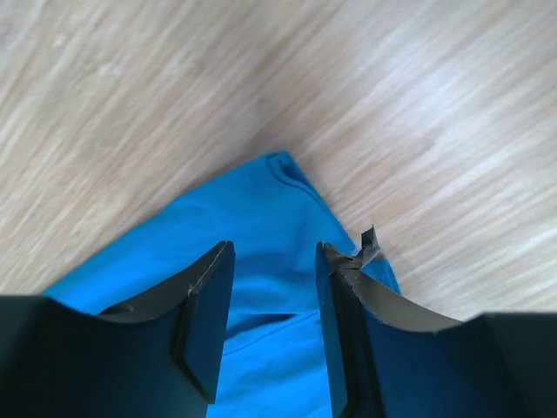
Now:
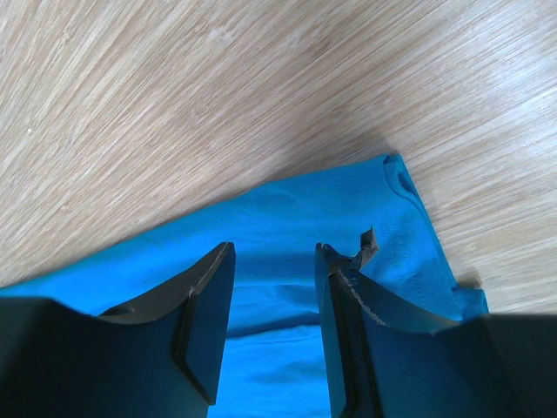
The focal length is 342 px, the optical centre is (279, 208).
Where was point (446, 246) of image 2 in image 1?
[347, 226]
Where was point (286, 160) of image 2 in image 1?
[192, 174]
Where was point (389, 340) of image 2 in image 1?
on the gripper
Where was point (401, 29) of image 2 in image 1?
[260, 44]
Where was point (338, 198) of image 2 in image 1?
[243, 199]
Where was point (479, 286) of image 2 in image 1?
[384, 257]
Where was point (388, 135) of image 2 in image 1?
[273, 136]
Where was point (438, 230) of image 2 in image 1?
[336, 213]
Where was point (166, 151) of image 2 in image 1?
[80, 186]
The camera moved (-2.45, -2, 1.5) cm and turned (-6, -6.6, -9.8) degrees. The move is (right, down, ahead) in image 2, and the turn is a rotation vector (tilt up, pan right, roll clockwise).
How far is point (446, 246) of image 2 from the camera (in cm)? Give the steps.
In image 1: (347, 226)
Lens distortion: small
With the camera's turn undone = (347, 226) rotated by (6, 6.6, 9.8) degrees = (388, 205)
Disparity in x = 388 - 446 = -58 px
Pixels from centre = 388 - 279 = 109 px
Depth = (focal length * move right - pixels from centre * move ahead) / disparity = (342 * (-2.45) - 109 * 1.5) / (-58) = (-837.9 - 163.5) / (-58) = -1001.4 / (-58) = 17.3 cm
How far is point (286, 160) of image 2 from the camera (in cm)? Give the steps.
In image 1: (192, 174)
Lens distortion: small
With the camera's turn undone = (192, 174) rotated by (6, 6.6, 9.8) degrees = (242, 128)
Disparity in x = 242 - 286 = -44 px
Pixels from centre = 242 - 279 = -37 px
Depth = (focal length * move right - pixels from centre * move ahead) / disparity = (342 * (-2.45) - (-37) * 1.5) / (-44) = (-837.9 - (-55.5)) / (-44) = -782.4 / (-44) = 17.8 cm
